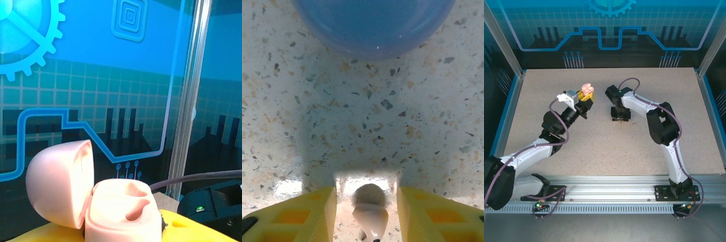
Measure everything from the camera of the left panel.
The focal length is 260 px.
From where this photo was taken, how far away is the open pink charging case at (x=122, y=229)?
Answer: Its depth is about 5.8 cm.
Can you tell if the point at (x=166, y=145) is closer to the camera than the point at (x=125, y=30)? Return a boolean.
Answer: False
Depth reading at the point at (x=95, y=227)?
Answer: The point at (x=95, y=227) sits about 6.0 cm away.
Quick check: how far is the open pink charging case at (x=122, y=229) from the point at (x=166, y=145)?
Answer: Somewhere around 82.6 cm.
